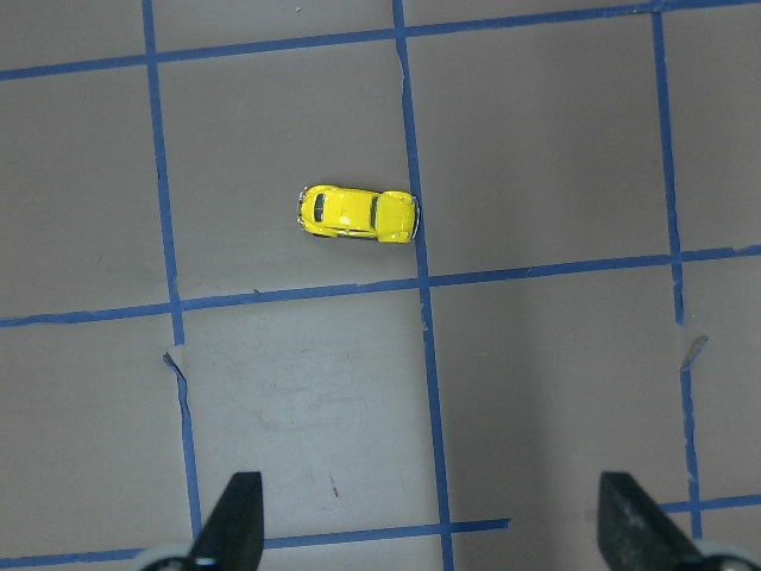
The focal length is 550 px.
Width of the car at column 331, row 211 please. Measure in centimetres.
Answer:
approx. 4.3 centimetres
